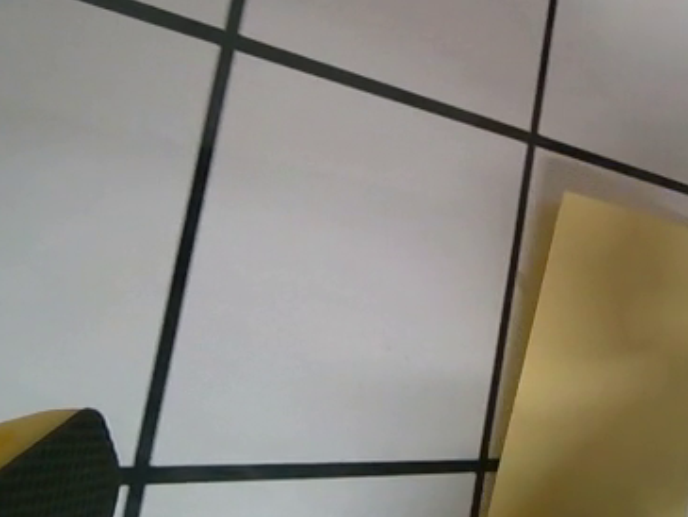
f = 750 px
what's the forward distance to the yellow paper @ (594, 480) from the fingertips along the gripper's axis
Tell me briefly.
Answer: 11.1cm from the fingertips.
left or right for the yellow paper @ (594, 480)
Tell me briefly.
Answer: right
In the gripper's frame, where vertically is the yellow paper @ (594, 480) compared with the gripper's line of pointing? Tell me briefly.
Answer: Approximately 13.2cm down.
